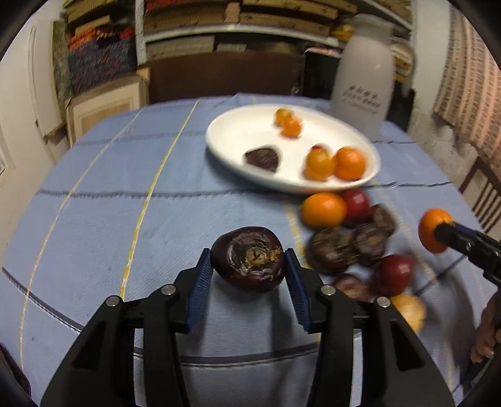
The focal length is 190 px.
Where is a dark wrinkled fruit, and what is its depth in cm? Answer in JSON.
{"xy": [246, 256], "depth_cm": 10.7}
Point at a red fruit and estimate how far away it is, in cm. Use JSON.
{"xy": [394, 273], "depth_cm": 11.4}
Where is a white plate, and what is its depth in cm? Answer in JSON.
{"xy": [244, 129], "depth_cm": 31.1}
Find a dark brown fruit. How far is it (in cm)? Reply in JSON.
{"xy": [329, 253], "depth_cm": 13.9}
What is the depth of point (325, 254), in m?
0.140
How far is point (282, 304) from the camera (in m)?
0.132
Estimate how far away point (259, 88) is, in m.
0.955
